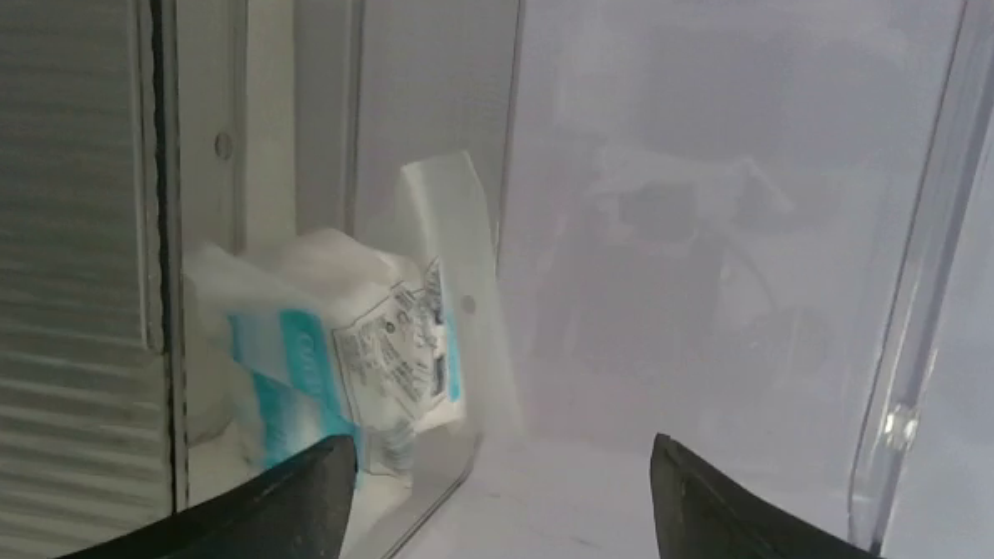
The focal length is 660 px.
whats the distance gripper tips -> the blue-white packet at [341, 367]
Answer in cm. 4.6 cm
